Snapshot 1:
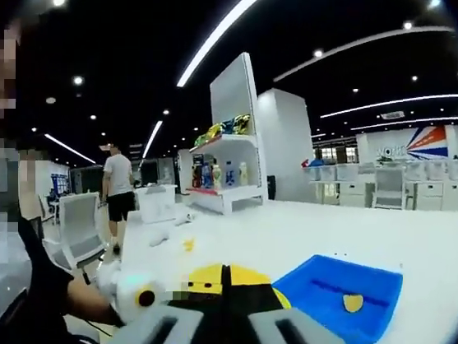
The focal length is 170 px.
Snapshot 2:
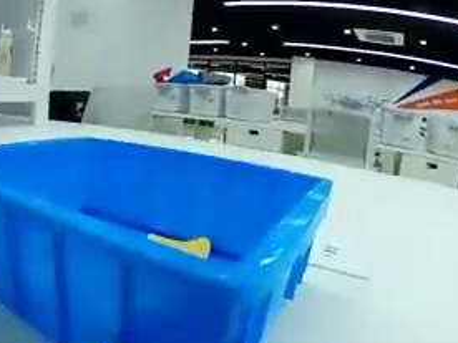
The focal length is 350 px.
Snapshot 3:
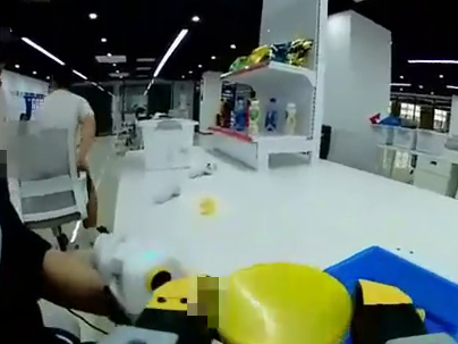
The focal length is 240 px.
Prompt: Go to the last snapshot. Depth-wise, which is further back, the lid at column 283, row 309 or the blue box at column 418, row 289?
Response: The blue box

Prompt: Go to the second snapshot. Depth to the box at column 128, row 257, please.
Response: 0.10 metres

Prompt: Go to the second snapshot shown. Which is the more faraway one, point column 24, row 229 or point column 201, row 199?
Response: Point column 201, row 199

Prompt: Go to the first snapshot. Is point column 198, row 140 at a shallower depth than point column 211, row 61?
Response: Yep

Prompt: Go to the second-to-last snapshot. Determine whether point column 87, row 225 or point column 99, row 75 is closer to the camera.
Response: Point column 87, row 225

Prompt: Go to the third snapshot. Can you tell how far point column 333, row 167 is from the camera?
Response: 1.24 metres

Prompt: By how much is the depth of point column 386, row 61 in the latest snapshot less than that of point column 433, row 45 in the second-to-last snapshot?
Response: 2.62 metres

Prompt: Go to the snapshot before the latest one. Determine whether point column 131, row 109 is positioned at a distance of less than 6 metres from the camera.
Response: Yep

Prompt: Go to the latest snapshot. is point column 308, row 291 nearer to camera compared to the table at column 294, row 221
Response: Yep

